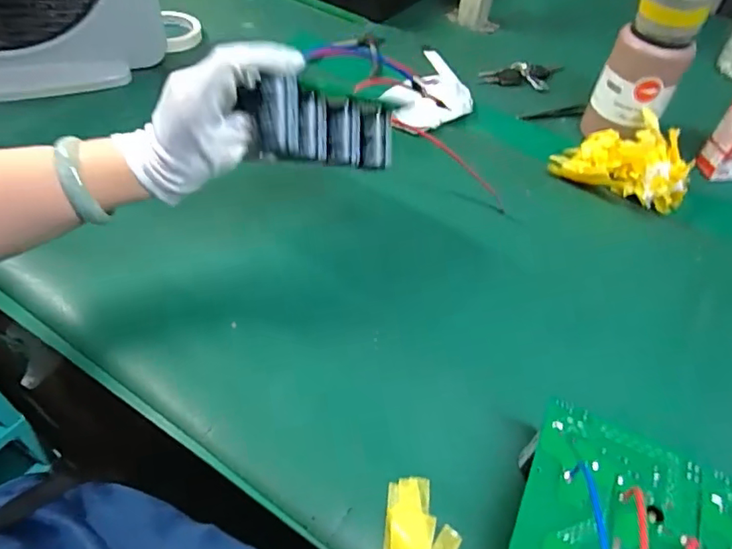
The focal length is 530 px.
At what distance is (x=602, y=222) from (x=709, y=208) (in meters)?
0.153

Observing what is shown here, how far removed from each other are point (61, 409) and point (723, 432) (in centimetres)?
79.3

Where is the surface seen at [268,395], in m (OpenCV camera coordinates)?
(-0.082, 0.102, 0.437)

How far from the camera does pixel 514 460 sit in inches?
15.87

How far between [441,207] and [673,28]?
329 millimetres

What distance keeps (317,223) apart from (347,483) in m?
0.272

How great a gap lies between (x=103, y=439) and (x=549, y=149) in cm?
72.4

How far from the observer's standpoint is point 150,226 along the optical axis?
0.522 m

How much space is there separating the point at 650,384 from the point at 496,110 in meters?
0.438

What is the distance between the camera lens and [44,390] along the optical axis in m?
0.732

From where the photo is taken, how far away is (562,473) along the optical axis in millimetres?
346

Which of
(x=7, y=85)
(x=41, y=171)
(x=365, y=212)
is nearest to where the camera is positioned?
(x=41, y=171)

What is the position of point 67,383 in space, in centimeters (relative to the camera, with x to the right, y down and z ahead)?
(-42.3, 15.5, 74.1)

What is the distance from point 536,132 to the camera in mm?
723

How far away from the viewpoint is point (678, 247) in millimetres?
593

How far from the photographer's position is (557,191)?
0.631 meters

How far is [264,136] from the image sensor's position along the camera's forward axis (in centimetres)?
39.9

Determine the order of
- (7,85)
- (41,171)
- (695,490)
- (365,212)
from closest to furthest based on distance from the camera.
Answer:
(695,490) → (41,171) → (365,212) → (7,85)

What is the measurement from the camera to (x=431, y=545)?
0.355m

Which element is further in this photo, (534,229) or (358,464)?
(534,229)

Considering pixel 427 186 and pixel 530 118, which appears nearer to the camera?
pixel 427 186

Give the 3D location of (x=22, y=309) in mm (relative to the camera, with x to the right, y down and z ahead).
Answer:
(-300, 31, 460)

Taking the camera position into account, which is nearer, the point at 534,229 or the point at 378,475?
the point at 378,475
